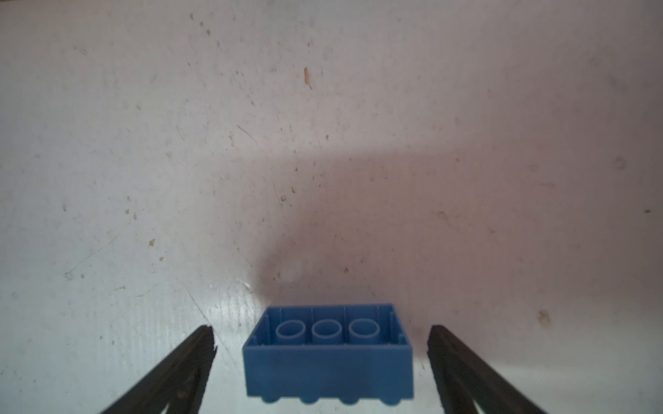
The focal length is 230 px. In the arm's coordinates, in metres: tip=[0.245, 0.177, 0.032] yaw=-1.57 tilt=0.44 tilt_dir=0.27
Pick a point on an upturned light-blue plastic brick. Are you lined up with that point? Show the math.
Upturned light-blue plastic brick: pixel (328, 369)
Spot straight below the gripper: (316, 337)
Error right in the picture ≈ 0.005 m
Error up in the picture ≈ -0.007 m
Picture right, in the arm's axes = (cos(yaw), sin(yaw)) = (cos(-1.57), sin(-1.57)) = (0.001, -1.000)
Picture up, in the arm's axes = (-sin(yaw), cos(yaw)) = (1.000, 0.001)
Move = error right * picture right + error up * picture up = 0.005 * (0.001, -1.000) + (-0.007) * (1.000, 0.001) = (-0.007, -0.005) m
Target = tip + move = (0.245, 0.177) + (-0.007, -0.005) = (0.238, 0.172) m
Length of the move = sqrt((-0.007)^2 + (-0.005)^2) = 0.009 m
Lined up (within 0.02 m)? 0.009 < 0.02, so yes
